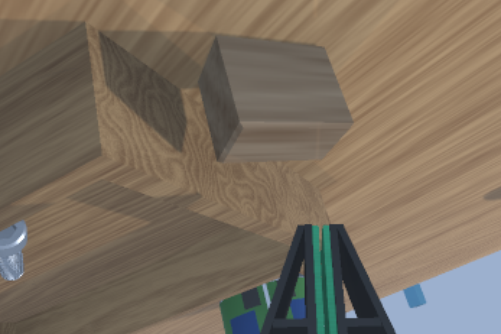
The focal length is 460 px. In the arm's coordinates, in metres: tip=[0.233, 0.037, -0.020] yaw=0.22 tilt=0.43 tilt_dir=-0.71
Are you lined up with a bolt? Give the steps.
Bolt: at (6, 247)
Spot straight below the gripper: (274, 97)
Error right in the image ≈ -0.090 m
Error up in the image ≈ -0.023 m
Image right, in the arm's axes = (cos(yaw), sin(yaw)) = (cos(0.22), sin(0.22)) = (0.976, 0.218)
Image up, in the arm's axes = (-sin(yaw), cos(yaw)) = (-0.218, 0.976)
Move = error right * image right + error up * image up = -0.090 * (0.976, 0.218) + (-0.023) * (-0.218, 0.976) = (-0.083, -0.042) m
New position = tip + move = (0.233, 0.037) + (-0.083, -0.042) = (0.150, -0.005) m
Distance to move = sqrt((-0.083)^2 + (-0.042)^2) = 0.093 m
Lined up (within 0.02 m)? 0.093 >= 0.02, so no
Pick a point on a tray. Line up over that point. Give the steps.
Tray: at (98, 233)
Spot straight below the gripper: (274, 97)
Error right in the image ≈ -0.075 m
Error up in the image ≈ -0.059 m
Image right, in the arm's axes = (cos(yaw), sin(yaw)) = (cos(0.22), sin(0.22)) = (0.976, 0.218)
Image up, in the arm's axes = (-sin(yaw), cos(yaw)) = (-0.218, 0.976)
Move = error right * image right + error up * image up = -0.075 * (0.976, 0.218) + (-0.059) * (-0.218, 0.976) = (-0.060, -0.074) m
New position = tip + move = (0.233, 0.037) + (-0.060, -0.074) = (0.173, -0.037) m
Distance to move = sqrt((-0.060)^2 + (-0.074)^2) = 0.095 m
Lined up before moving (within 0.02 m)? 0.095 >= 0.02, so no
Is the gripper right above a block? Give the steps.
Block: at (272, 101)
Spot straight below the gripper: (274, 97)
Error right in the image ≈ -0.005 m
Error up in the image ≈ 0.029 m
Image right, in the arm's axes = (cos(yaw), sin(yaw)) = (cos(0.22), sin(0.22)) = (0.976, 0.218)
Image up, in the arm's axes = (-sin(yaw), cos(yaw)) = (-0.218, 0.976)
Move = error right * image right + error up * image up = -0.005 * (0.976, 0.218) + 0.029 * (-0.218, 0.976) = (-0.011, 0.027) m
New position = tip + move = (0.233, 0.037) + (-0.011, 0.027) = (0.222, 0.064) m
Distance to move = sqrt((-0.011)^2 + 0.027^2) = 0.029 m
Lined up (within 0.02 m)? 0.029 >= 0.02, so no
